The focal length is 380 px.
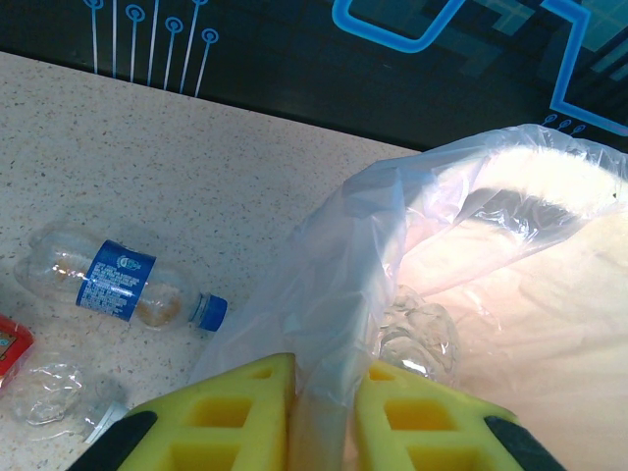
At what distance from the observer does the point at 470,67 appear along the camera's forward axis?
484mm

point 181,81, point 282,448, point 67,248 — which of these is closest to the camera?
point 282,448

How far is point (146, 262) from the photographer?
0.309 metres

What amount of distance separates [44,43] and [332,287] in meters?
0.462

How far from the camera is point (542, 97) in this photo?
0.549 meters

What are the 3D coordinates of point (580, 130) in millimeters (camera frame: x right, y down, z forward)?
(443, -174, 628)

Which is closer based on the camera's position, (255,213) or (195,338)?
(195,338)

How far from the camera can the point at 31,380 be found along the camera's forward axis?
0.942ft

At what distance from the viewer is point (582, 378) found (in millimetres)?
240

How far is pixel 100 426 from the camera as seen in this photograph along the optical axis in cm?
27.9

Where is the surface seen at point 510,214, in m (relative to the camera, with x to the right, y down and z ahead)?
(0.094, -0.010, 0.181)

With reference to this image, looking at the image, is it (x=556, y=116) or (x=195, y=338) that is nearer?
(x=195, y=338)

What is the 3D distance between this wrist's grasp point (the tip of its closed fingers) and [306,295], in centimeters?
2.0

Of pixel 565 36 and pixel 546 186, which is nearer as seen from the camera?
pixel 546 186

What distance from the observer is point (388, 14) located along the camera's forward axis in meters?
0.407

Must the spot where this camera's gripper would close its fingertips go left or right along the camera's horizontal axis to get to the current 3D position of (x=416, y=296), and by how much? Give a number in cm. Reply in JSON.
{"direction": "right", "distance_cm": 6.1}

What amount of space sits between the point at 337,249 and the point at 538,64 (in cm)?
53.4

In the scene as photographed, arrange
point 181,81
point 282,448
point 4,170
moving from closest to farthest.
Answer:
point 282,448
point 4,170
point 181,81

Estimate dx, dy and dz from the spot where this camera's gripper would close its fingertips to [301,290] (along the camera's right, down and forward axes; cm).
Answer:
(-0.5, -1.9, 1.3)

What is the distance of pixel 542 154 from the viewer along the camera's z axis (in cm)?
15.1

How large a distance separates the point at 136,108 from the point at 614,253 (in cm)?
45.1

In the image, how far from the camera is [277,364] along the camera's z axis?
0.082 metres

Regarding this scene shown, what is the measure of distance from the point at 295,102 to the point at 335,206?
1.363 feet

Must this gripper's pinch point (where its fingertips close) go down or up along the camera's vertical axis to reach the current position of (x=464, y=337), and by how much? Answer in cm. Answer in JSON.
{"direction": "down", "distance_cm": 3.9}

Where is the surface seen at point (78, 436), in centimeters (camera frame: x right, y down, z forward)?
(-17.8, 15.2, 28.5)

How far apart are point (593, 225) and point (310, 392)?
18.8cm

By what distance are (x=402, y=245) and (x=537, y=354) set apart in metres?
0.213
